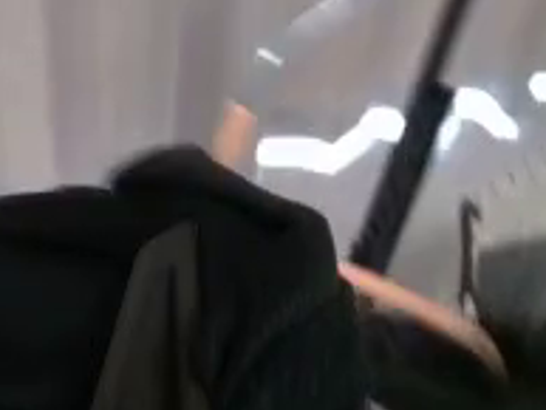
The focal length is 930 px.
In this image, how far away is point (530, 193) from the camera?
1349 millimetres

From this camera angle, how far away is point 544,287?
1482mm

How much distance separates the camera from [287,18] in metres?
1.530

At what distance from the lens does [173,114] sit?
1531 mm

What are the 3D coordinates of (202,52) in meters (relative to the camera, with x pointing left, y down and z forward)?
(0.117, -0.236, 1.464)

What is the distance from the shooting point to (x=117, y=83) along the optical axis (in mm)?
1424

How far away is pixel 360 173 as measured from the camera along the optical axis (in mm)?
1856

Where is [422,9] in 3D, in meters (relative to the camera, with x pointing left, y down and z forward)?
(-0.249, -0.334, 1.689)

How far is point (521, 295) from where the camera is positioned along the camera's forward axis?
58.23 inches

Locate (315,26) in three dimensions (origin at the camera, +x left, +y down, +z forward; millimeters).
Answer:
(-62, -293, 1594)

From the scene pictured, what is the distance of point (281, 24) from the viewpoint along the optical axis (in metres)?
1.530

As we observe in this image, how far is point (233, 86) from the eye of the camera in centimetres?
156.0
